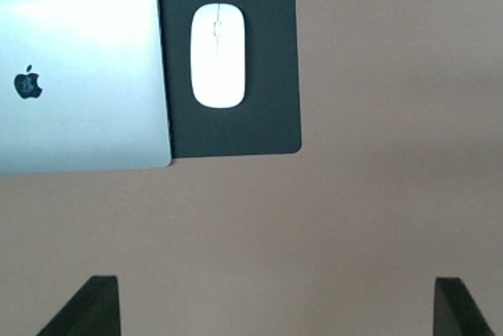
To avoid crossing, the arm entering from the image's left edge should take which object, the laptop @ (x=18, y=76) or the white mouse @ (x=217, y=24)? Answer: the laptop
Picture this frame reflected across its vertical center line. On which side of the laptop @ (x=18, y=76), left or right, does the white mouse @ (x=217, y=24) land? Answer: left
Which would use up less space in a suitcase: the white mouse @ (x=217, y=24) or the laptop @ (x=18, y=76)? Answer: the white mouse
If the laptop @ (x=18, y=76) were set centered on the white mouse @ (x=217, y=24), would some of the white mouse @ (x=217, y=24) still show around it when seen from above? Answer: no
